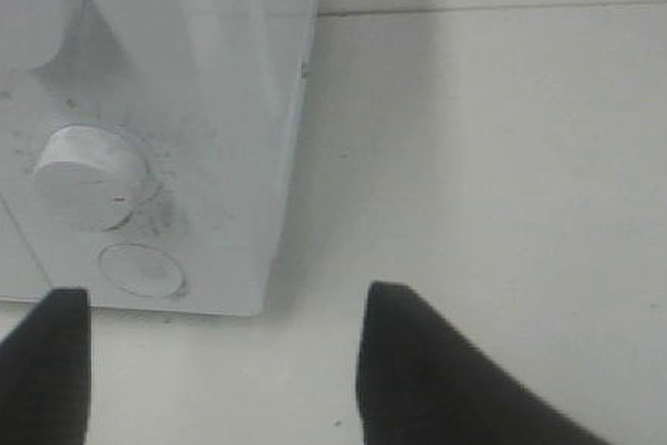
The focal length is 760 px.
In the approach direction, what's the distance between the fingertips and the round door button at (143, 268)?
Answer: 17.0cm
Is the arm lined up on the round door button at (143, 268), give or take 4cm? Return a boolean.
Answer: false
